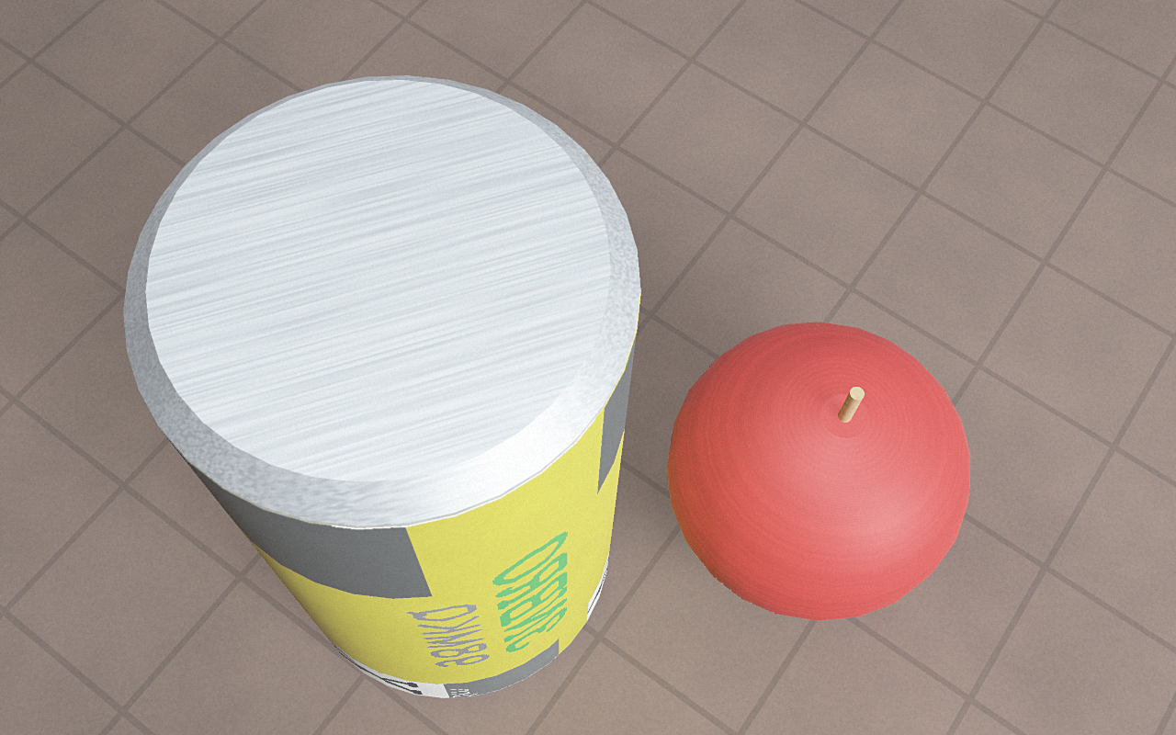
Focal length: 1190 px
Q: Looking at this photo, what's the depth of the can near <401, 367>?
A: ~14.4 centimetres
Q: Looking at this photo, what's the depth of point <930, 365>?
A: ~28.1 centimetres
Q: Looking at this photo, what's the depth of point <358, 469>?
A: ~13.8 centimetres
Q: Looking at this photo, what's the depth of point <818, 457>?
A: ~21.3 centimetres
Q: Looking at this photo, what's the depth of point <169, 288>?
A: ~14.8 centimetres
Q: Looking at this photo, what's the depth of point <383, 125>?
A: ~15.9 centimetres
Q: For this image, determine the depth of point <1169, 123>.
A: ~31.3 centimetres
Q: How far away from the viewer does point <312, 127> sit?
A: ~15.9 centimetres
